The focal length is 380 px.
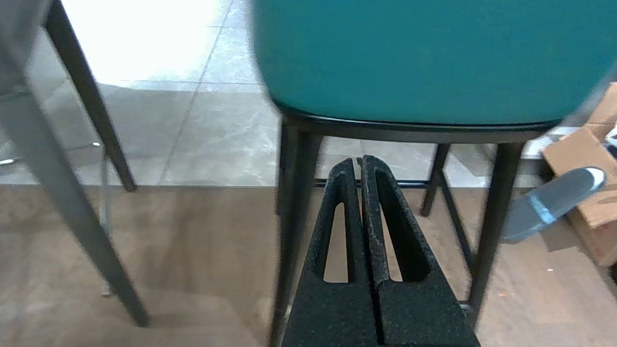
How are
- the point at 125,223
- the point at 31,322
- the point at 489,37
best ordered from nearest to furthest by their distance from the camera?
the point at 489,37
the point at 31,322
the point at 125,223

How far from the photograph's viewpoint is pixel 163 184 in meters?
1.079

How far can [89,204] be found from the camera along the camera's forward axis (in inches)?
22.09

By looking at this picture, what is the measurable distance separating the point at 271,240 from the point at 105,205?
40.4 centimetres

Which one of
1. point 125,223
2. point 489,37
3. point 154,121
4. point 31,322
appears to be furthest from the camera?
point 154,121

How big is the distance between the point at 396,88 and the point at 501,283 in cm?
72.5

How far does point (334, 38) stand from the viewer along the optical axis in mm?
312

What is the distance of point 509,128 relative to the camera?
0.382 meters

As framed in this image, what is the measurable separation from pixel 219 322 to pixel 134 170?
562mm

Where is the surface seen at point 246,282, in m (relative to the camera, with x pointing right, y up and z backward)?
(-0.139, -0.247, -0.855)

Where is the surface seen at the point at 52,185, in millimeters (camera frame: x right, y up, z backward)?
(-333, -16, -508)

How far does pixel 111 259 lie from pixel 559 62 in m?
0.666

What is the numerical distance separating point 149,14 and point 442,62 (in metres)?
2.096

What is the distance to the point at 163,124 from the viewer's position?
129.8cm

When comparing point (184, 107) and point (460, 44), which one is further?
point (184, 107)

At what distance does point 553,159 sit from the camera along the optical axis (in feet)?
3.212

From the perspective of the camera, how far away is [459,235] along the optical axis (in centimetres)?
73.9

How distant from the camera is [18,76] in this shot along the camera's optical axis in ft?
1.391

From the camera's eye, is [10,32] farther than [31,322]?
No

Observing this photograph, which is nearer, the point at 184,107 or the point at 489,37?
the point at 489,37

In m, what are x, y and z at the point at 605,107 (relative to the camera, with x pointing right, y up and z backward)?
(0.773, 0.172, -0.934)

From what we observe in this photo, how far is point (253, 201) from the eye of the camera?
1.044 meters

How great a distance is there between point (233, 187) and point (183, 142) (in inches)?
10.87
